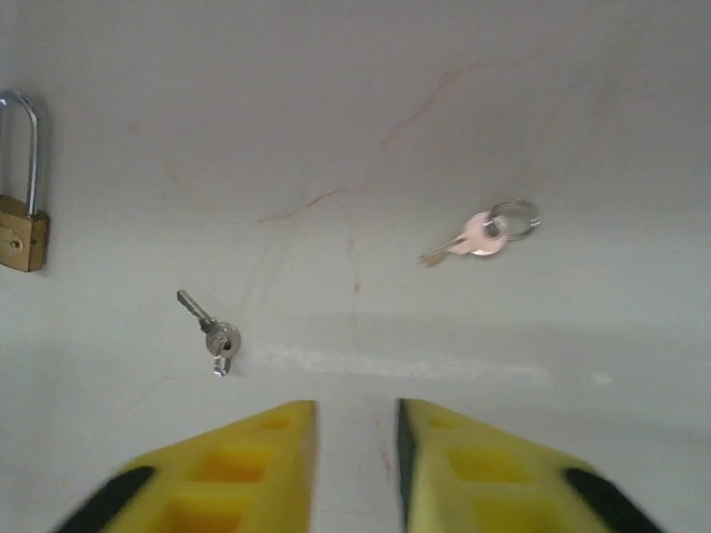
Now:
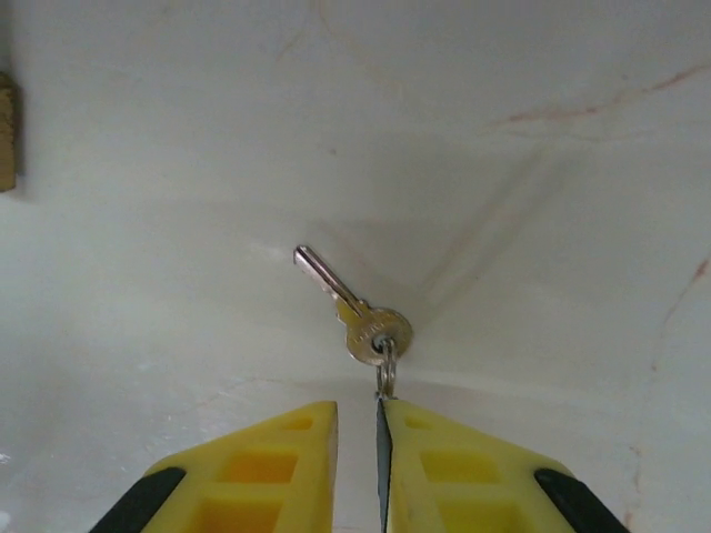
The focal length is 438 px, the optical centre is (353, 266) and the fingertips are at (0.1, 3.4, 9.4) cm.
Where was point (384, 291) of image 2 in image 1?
[223, 312]
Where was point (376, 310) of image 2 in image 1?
[220, 324]
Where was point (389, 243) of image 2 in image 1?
[220, 285]
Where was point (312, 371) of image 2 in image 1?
[193, 368]
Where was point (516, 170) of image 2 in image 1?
[266, 244]
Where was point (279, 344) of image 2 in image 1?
[174, 352]
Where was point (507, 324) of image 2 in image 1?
[284, 326]
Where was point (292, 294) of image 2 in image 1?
[178, 321]
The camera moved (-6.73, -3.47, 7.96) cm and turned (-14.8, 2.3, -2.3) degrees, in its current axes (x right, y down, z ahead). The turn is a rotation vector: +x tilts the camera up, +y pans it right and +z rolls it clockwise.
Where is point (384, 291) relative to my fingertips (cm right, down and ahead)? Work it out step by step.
Same point in image 1: (223, 312)
Lens distortion: small
Corrected for the turn = (223, 312) rotated by (14.8, -2.3, 2.3) degrees = (203, 192)
Shift in x = 203 - 384 = -181 px
Pixels from centre = 203 - 353 = -150 px
Depth = (focal length * move right - pixels from centre * move ahead) / shift = (438 * (-6.73) - (-150) * 7.96) / (-181) = (-2947.74 - (-1194)) / (-181) = -1753.74 / (-181) = 9.7 cm
Right of the camera = (x - centre x) * depth / focal length = (384 - 353) * 9.7 / 438 = 0.7 cm
Down from the camera = (y - centre y) * depth / focal length = (291 - 266) * 9.7 / 438 = 0.6 cm
From the fingertips = (right, down, depth) - fingertips = (0.7, 0.6, 9.7) - (0.1, 3.4, 9.4) = (0.6, -2.8, 0.3) cm
Would closing now pinch that exact spot? no
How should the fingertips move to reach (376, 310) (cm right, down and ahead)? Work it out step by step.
Same point in image 1: (220, 324)
Lens distortion: small
Corrected for the turn = (220, 324) rotated by (14.8, -2.3, 2.3) degrees = (200, 204)
Shift in x = 200 - 376 = -176 px
Pixels from centre = 200 - 353 = -153 px
Depth = (focal length * move right - pixels from centre * move ahead) / shift = (438 * (-6.73) - (-153) * 7.96) / (-176) = (-2947.74 - (-1217.88)) / (-176) = -1729.86 / (-176) = 9.8 cm
Right of the camera = (x - centre x) * depth / focal length = (376 - 353) * 9.8 / 438 = 0.5 cm
Down from the camera = (y - centre y) * depth / focal length = (310 - 266) * 9.8 / 438 = 1.0 cm
From the fingertips = (right, down, depth) - fingertips = (0.5, 1.0, 9.8) - (0.1, 3.4, 9.4) = (0.4, -2.4, 0.4) cm
Would closing now pinch that exact spot? no
